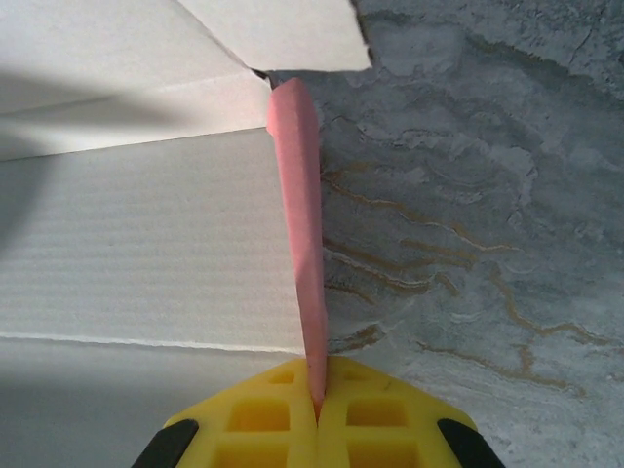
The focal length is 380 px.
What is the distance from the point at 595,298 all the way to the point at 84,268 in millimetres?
165

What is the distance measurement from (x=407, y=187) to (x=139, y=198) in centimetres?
8.9

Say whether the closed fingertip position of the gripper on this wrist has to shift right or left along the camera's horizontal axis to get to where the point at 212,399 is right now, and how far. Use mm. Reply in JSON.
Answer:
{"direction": "left", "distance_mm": 20}

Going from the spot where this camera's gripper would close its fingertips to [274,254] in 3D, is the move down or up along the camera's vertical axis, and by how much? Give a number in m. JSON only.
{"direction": "up", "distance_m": 0.029}

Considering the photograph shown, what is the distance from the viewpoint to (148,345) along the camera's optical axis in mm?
131

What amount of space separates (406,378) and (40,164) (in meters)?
0.149

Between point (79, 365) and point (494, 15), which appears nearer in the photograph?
point (494, 15)

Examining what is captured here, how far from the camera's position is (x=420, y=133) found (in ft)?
0.377

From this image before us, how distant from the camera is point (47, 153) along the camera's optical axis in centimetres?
13.7

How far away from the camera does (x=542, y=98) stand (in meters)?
0.109

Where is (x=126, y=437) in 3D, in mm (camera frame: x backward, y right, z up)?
(-137, -68, -74)

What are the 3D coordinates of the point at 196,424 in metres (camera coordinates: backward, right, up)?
(-0.064, -0.020, -0.032)

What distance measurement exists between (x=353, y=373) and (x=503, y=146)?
0.258 ft

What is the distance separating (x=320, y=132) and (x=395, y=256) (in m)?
0.046

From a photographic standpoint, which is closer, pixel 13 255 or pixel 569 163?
pixel 569 163

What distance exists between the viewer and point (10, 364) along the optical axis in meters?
0.146

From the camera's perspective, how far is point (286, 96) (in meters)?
0.071

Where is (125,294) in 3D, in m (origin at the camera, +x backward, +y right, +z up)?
(-0.132, -0.066, -0.021)

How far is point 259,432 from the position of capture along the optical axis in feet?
0.199

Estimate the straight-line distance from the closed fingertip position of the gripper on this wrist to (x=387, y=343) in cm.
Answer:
3.3

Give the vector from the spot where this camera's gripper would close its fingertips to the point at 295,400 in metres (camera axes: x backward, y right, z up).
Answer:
(0.023, -0.004, 0.005)

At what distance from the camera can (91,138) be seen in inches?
5.04

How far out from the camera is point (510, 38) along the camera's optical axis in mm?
110

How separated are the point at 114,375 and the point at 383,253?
105 mm
